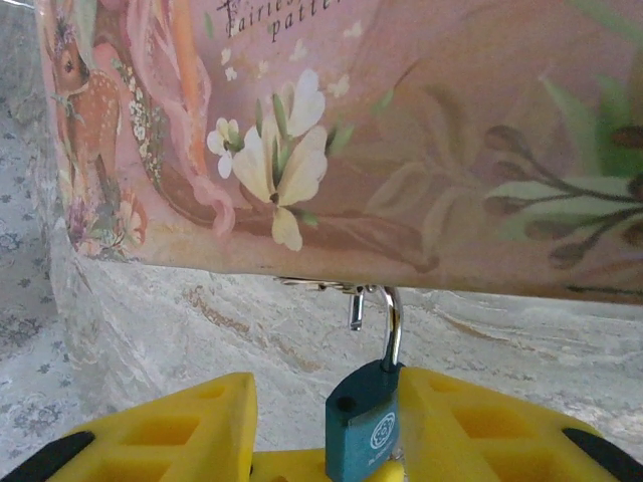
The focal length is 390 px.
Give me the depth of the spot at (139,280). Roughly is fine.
Depth: 316 mm.
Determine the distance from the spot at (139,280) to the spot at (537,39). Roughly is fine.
Roughly 326 mm.
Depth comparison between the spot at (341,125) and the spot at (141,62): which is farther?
The spot at (141,62) is further.
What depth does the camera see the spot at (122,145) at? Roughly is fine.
Approximately 115 mm.
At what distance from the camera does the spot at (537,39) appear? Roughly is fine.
The depth is 46 mm.
